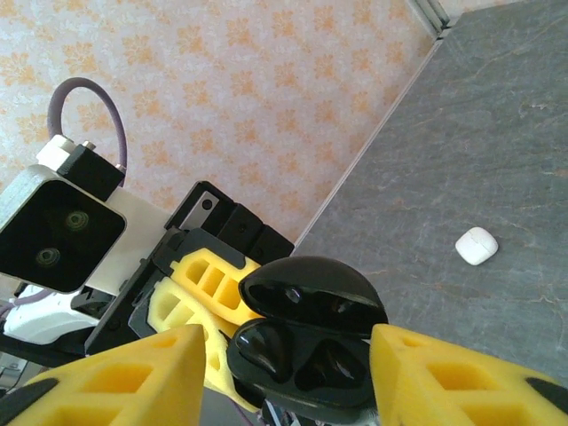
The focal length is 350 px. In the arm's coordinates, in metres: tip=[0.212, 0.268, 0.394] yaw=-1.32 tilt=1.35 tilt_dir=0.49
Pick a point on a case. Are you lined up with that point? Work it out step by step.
Case: pixel (300, 357)
Spot straight below the gripper: (329, 358)
Gap right in the image ≈ -0.008 m
Gap up in the image ≈ 0.001 m
Image right, in the arm's axes = (cos(yaw), sin(yaw)) = (cos(-1.32), sin(-1.32)) = (0.248, -0.969)
Image up, in the arm's axes = (-sin(yaw), cos(yaw)) = (0.969, 0.248)
Move = gap right × image right + gap up × image up = -0.008 × (0.248, -0.969) + 0.001 × (0.969, 0.248) = (-0.001, 0.008) m
Goal = tip + move = (0.212, 0.268) + (-0.001, 0.008) = (0.211, 0.276) m
Length of the move = √((-0.001)² + 0.008²) = 0.008 m
Lined up (within 0.02 m)? 0.008 < 0.02, so yes
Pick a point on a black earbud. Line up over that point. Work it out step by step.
Black earbud: pixel (264, 343)
Spot straight below the gripper: (329, 358)
Gap right in the image ≈ -0.015 m
Gap up in the image ≈ 0.005 m
Image right, in the arm's axes = (cos(yaw), sin(yaw)) = (cos(-1.32), sin(-1.32)) = (0.248, -0.969)
Image up, in the arm's axes = (-sin(yaw), cos(yaw)) = (0.969, 0.248)
Move = gap right × image right + gap up × image up = -0.015 × (0.248, -0.969) + 0.005 × (0.969, 0.248) = (0.001, 0.016) m
Goal = tip + move = (0.212, 0.268) + (0.001, 0.016) = (0.213, 0.284) m
Length of the move = √(0.001² + 0.016²) = 0.016 m
Lined up before moving (within 0.02 m)? 0.016 < 0.02, so yes
